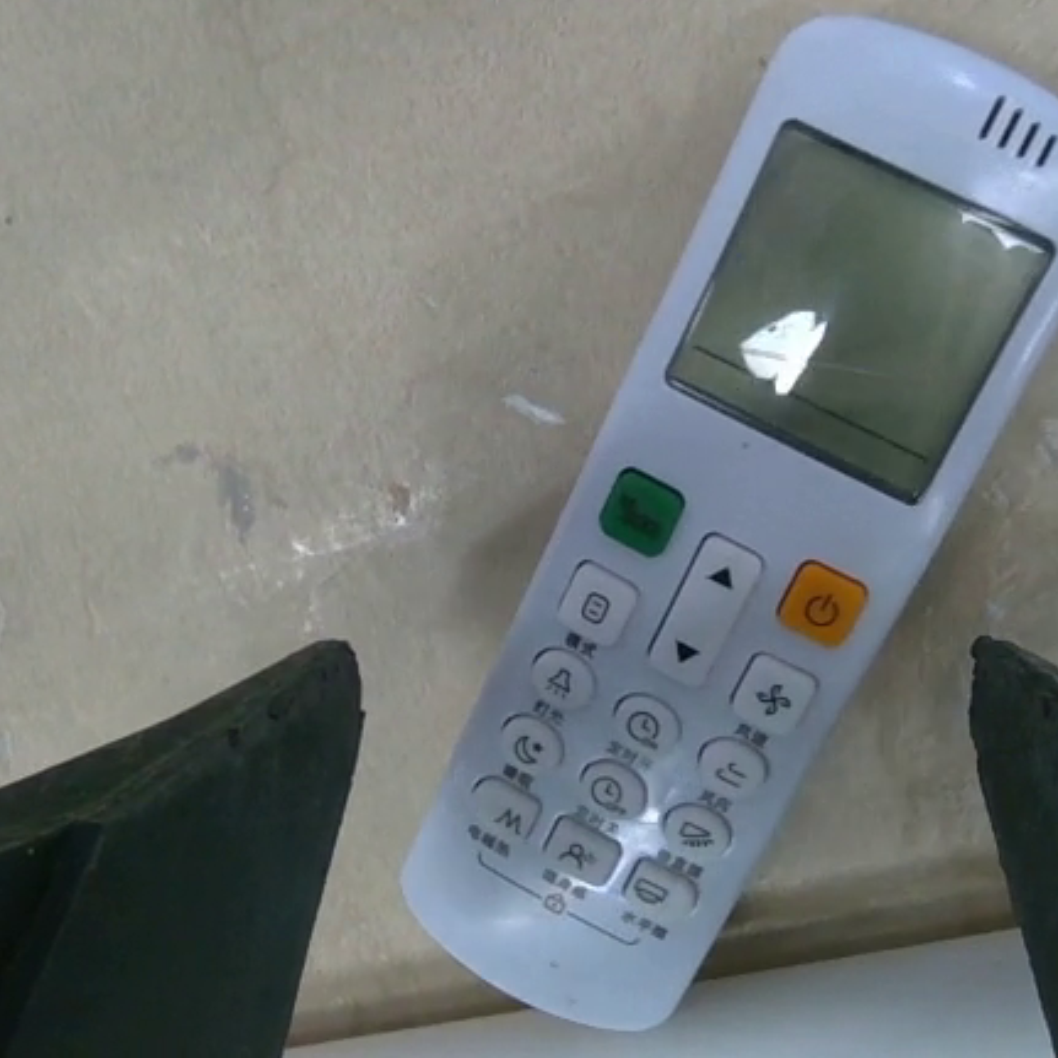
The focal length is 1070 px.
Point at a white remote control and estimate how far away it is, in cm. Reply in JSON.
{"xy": [921, 187], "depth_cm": 12.7}
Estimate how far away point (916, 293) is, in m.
0.130
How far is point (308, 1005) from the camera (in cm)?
19.2
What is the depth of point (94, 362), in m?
0.173
